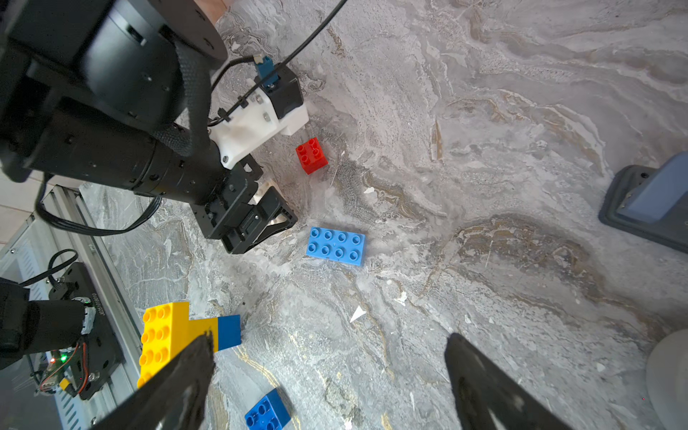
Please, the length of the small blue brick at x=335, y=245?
6.3 centimeters
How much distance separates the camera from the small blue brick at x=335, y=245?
27.2 centimeters
